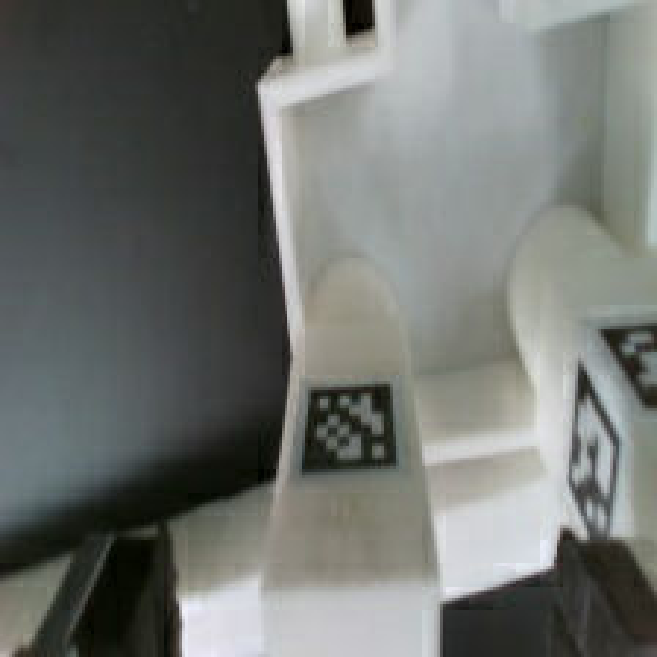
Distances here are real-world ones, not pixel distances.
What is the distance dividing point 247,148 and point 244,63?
15mm

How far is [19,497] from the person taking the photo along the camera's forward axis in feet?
0.623

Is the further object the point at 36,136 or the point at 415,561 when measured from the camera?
the point at 36,136

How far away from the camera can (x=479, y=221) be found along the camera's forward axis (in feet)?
0.508

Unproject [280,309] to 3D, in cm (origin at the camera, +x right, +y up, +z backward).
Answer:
(-1.9, 0.3, -16.6)

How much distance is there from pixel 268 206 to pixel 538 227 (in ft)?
0.290

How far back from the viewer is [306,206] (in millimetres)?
155

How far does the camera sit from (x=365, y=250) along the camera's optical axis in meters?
0.159

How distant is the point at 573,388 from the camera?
0.389ft

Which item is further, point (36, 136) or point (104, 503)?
point (104, 503)

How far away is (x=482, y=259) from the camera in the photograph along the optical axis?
0.158 m

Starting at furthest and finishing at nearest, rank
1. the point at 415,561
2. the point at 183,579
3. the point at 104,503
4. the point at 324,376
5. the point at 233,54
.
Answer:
the point at 104,503
the point at 183,579
the point at 233,54
the point at 324,376
the point at 415,561

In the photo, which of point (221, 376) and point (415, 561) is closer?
point (415, 561)

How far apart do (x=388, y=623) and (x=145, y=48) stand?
12.4 cm

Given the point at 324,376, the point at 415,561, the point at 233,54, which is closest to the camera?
the point at 415,561

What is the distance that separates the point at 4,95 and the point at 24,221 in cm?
2.4

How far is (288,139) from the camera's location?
0.130 meters

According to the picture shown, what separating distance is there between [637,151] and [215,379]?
14.4cm

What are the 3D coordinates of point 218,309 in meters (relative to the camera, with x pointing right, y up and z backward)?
(-0.041, 0.003, -0.167)

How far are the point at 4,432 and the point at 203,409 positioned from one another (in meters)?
0.081

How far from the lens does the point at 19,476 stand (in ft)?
0.615

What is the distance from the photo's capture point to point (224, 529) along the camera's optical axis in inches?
6.96

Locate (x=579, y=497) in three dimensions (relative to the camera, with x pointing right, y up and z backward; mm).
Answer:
(62, -25, -117)
